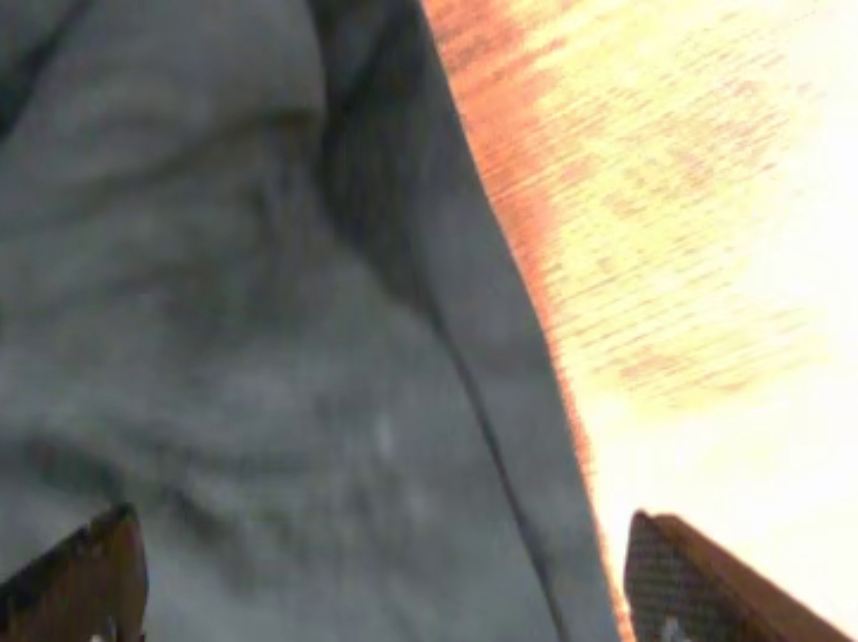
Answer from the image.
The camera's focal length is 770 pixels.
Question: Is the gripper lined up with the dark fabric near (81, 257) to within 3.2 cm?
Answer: no

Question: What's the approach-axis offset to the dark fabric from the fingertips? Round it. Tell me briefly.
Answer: 5 cm forward.

